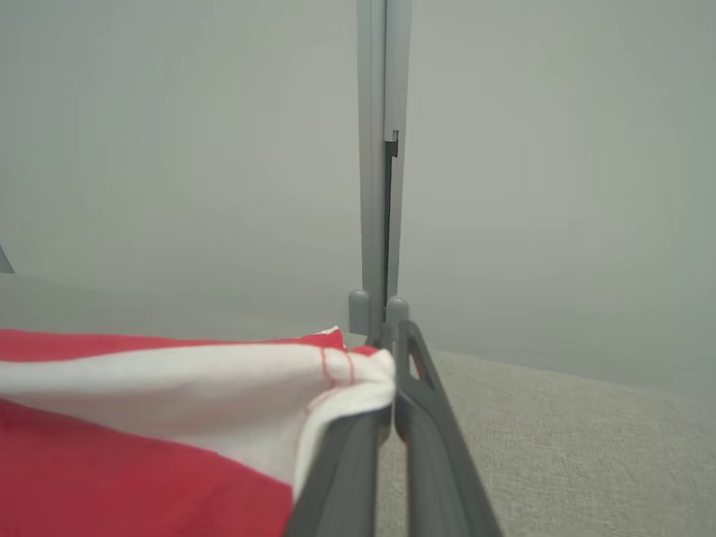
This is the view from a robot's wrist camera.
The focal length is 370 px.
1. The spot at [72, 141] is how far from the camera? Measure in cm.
It's about 73.2 centimetres away.
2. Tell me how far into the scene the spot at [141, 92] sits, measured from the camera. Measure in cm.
I'd say 63.9 centimetres.
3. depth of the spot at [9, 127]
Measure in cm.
The depth is 77.1 centimetres.
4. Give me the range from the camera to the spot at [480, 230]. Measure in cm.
53.8 centimetres from the camera.
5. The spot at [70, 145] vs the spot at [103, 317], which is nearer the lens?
The spot at [103, 317], it seems.
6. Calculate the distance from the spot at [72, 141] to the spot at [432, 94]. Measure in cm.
About 67.3 centimetres apart.
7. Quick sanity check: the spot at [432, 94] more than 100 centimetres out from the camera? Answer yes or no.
No.
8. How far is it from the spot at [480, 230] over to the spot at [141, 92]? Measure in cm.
Looks like 58.5 centimetres.
